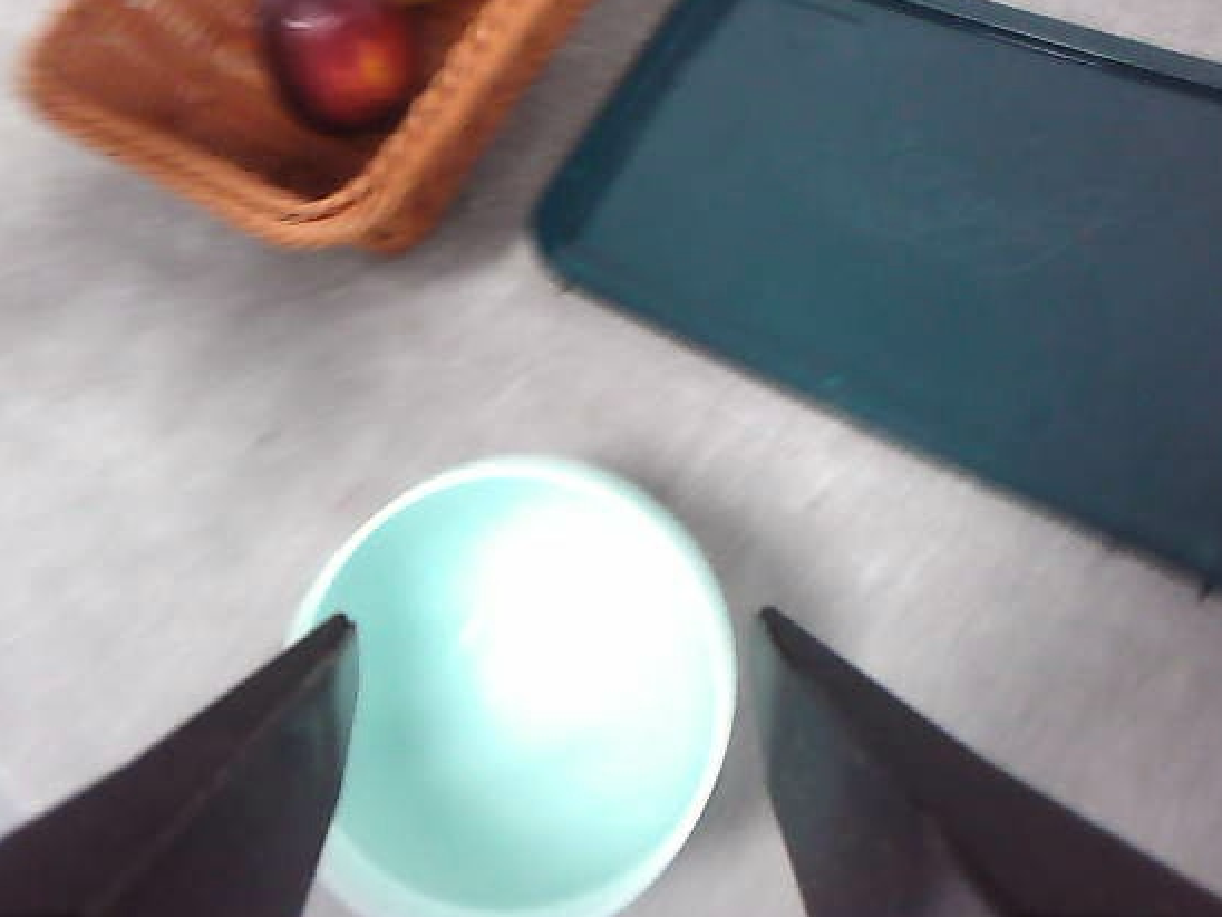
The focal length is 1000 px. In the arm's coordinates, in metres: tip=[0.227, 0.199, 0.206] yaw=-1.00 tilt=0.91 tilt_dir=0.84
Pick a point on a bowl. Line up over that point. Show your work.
Bowl: at (520, 697)
Where the gripper would land: (758, 814)
Gap right in the picture ≈ -0.068 m
Gap up in the picture ≈ 0.034 m
Picture right, in the arm's axes = (cos(yaw), sin(yaw)) = (cos(-1.00), sin(-1.00)) = (0.540, -0.841)
Picture up, in the arm's axes = (-sin(yaw), cos(yaw)) = (0.841, 0.540)
Move = gap right × picture right + gap up × picture up = -0.068 × (0.540, -0.841) + 0.034 × (0.841, 0.540) = (-0.008, 0.076) m
Target = tip + move = (0.227, 0.199) + (-0.008, 0.076) = (0.219, 0.275) m
Distance to move = √((-0.008)² + 0.076²) = 0.076 m
Lined up to begin with (within 0.02 m)? 0.076 ≥ 0.02, so no
